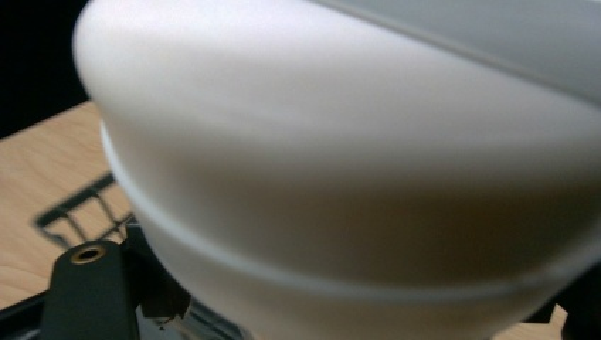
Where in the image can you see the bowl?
[355, 162]

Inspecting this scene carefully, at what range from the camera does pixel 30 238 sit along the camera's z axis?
0.31 meters

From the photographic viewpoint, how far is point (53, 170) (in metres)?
0.38

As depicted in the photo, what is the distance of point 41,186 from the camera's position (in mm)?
359

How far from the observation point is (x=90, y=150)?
0.41 meters

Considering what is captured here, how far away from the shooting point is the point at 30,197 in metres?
0.34

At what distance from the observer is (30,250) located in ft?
0.97

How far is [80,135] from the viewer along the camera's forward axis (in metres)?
0.44
